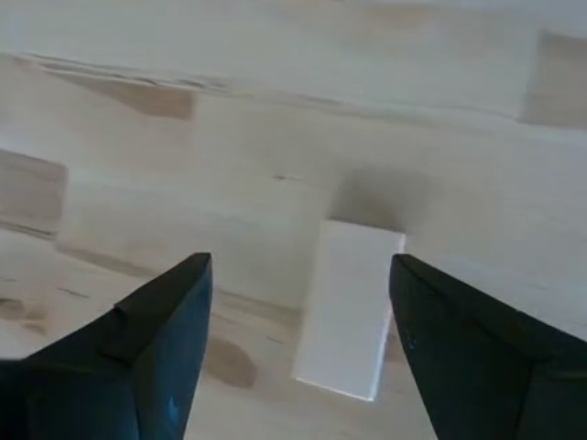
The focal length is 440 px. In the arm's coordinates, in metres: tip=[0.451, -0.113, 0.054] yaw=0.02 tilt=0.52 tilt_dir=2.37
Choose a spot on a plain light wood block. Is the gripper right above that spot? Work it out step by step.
Plain light wood block: pixel (348, 311)
Going straight down, the gripper lands at: (350, 255)
Offset right in the picture ≈ 0.000 m
Offset up in the picture ≈ -0.020 m
Picture right, in the arm's axes = (cos(yaw), sin(yaw)) = (cos(0.02), sin(0.02)) = (1.000, 0.020)
Picture up, in the arm's axes = (-sin(yaw), cos(yaw)) = (-0.020, 1.000)
Move = offset right * picture right + offset up * picture up = 0.000 * (1.000, 0.020) + (-0.020) * (-0.020, 1.000) = (0.000, -0.020) m
New position = tip + move = (0.451, -0.113) + (0.000, -0.020) = (0.451, -0.133) m
Distance to move = sqrt(0.000^2 + (-0.020)^2) = 0.02000 m
Lined up (within 0.02 m)? 0.02000 >= 0.02, so no
